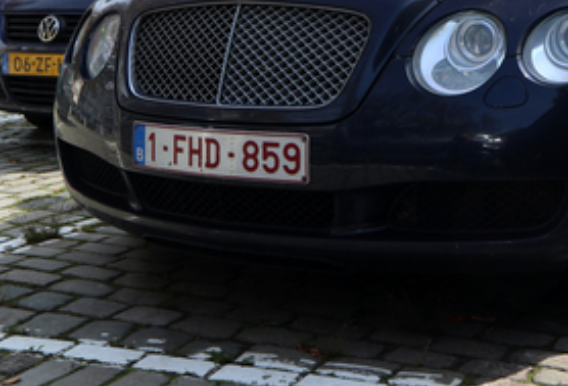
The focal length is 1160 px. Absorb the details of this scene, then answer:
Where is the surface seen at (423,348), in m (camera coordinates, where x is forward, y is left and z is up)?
(3.32, -0.40, -0.44)

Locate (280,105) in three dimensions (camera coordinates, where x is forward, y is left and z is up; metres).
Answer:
(3.17, 0.01, 0.24)

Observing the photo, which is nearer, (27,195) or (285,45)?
(285,45)

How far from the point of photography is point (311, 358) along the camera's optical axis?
10.8 ft

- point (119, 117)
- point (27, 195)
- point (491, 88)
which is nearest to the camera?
point (491, 88)

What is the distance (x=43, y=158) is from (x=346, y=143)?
4.23m

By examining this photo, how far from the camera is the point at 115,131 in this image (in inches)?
140

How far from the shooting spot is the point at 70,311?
3.84 metres

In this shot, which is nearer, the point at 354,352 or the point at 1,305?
the point at 354,352

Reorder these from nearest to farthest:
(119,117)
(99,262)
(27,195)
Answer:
(119,117) → (99,262) → (27,195)

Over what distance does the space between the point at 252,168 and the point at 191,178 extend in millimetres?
226

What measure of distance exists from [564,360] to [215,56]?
4.26 feet

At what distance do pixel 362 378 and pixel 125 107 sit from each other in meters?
1.10

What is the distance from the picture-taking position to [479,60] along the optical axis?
3.01 metres

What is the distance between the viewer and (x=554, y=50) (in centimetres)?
299

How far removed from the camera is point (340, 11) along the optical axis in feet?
10.3

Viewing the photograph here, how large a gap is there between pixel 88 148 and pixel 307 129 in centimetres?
92

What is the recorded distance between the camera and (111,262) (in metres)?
4.41

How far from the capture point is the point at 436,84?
3.00m

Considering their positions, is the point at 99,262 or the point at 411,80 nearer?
the point at 411,80

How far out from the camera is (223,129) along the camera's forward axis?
325 centimetres

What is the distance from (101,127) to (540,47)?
4.60 feet

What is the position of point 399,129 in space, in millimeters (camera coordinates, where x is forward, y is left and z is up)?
(3003, -300, 165)
